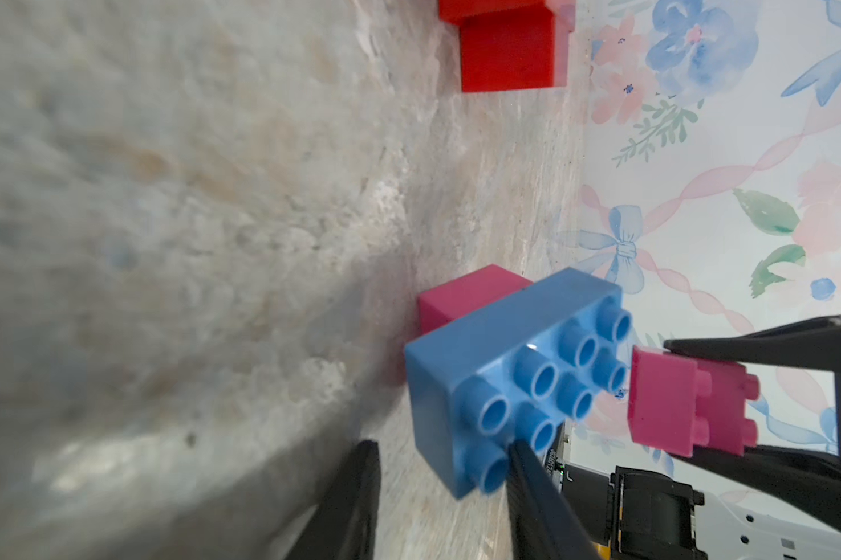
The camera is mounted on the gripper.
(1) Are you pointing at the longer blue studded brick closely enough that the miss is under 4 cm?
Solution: Yes
